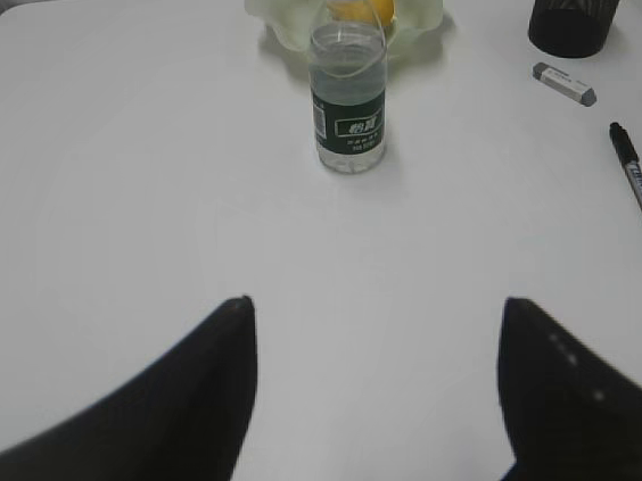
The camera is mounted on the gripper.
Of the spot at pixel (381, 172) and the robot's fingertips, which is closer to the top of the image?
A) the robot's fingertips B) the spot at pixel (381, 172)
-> B
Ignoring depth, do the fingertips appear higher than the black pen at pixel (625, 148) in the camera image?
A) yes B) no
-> B
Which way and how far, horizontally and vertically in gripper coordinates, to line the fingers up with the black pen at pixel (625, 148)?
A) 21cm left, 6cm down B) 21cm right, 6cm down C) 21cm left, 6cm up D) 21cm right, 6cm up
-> B
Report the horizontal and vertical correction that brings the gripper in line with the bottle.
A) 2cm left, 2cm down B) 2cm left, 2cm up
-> B
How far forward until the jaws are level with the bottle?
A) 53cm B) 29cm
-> B
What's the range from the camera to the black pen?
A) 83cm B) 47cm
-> B
